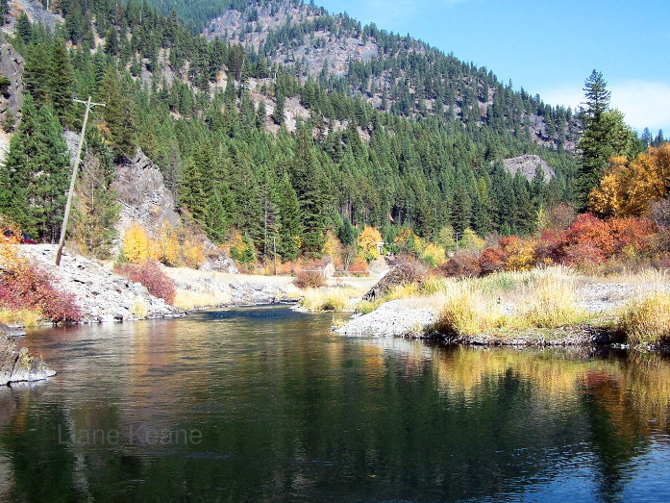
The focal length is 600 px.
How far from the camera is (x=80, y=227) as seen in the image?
56.1m

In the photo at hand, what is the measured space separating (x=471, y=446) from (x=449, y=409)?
2371 millimetres

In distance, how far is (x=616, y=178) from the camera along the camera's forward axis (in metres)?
58.1

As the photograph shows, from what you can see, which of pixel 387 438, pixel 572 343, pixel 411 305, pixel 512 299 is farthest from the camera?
pixel 411 305

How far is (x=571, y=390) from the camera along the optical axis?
12948mm

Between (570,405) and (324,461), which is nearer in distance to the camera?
(324,461)

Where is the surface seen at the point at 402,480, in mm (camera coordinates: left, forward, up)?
(-888, 7952, -3014)

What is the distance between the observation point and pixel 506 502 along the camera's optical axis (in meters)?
7.17

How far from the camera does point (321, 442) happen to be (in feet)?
31.6

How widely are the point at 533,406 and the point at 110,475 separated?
7.76 m

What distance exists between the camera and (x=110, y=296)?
35.5 m

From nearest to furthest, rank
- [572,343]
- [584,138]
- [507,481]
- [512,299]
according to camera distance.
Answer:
[507,481]
[572,343]
[512,299]
[584,138]

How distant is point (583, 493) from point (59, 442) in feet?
25.7

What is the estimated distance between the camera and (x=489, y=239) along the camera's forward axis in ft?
208

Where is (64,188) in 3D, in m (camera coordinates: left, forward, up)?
(26.80, 59.64, 6.21)

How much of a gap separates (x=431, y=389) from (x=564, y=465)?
5098 mm

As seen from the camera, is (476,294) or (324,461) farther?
(476,294)

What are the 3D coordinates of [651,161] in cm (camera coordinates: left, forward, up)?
(-2957, 5557, 845)

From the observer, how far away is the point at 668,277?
22.1 m

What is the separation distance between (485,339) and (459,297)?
5.83ft

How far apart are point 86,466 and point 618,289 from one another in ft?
70.4

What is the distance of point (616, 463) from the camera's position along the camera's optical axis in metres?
8.40

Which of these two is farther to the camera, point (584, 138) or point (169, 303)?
point (584, 138)
